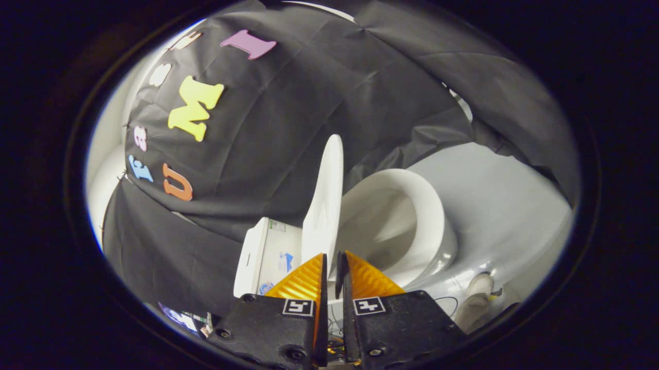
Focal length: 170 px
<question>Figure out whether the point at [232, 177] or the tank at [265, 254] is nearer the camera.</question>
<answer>the tank at [265, 254]</answer>
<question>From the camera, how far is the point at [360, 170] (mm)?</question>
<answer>1054 millimeters</answer>
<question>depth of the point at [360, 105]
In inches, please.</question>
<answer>29.7 inches</answer>
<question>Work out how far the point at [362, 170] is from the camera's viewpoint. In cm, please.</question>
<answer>105.5 centimeters</answer>
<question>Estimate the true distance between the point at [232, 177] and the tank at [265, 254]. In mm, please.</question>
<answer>722 millimeters</answer>
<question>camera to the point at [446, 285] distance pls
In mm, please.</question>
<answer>358 millimeters</answer>
